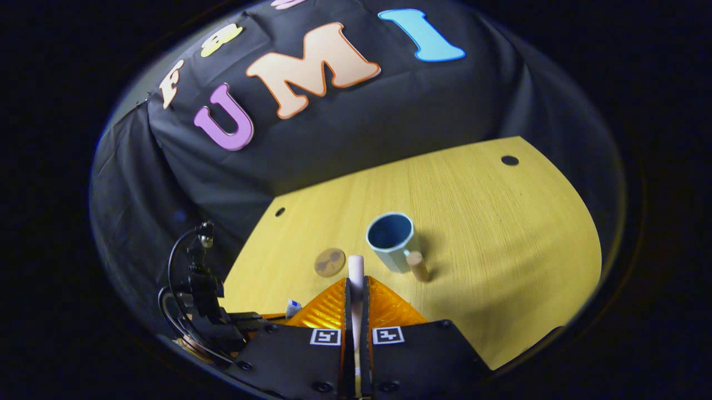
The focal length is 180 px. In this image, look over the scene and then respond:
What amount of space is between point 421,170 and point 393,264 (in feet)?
1.138

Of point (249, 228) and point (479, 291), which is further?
point (249, 228)

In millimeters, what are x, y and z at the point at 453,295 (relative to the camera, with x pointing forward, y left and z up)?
(218, -154, -164)

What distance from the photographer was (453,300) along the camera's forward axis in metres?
0.212

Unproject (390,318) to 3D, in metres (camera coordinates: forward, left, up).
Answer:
(0.079, -0.019, -0.071)

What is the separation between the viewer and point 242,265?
519mm

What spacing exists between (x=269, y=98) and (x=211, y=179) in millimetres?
505

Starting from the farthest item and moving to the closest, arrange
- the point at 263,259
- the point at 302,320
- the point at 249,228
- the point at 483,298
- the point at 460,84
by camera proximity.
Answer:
the point at 249,228, the point at 263,259, the point at 460,84, the point at 483,298, the point at 302,320

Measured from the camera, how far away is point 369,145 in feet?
1.796

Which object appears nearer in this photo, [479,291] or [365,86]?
[479,291]

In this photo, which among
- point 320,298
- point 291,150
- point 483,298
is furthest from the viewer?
point 291,150

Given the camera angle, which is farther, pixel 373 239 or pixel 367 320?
pixel 373 239

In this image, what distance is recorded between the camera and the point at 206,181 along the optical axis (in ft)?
1.973

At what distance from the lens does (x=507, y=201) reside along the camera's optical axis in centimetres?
28.2

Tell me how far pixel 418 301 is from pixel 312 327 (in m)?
0.237

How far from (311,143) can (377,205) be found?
325 millimetres

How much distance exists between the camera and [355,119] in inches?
18.89

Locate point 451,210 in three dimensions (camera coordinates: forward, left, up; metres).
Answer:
(0.349, -0.206, -0.014)

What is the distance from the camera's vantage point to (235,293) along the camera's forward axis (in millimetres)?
418

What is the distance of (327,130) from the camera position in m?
0.515

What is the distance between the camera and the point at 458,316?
0.186 m

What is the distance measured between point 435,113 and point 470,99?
137mm

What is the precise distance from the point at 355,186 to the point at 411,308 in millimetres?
524
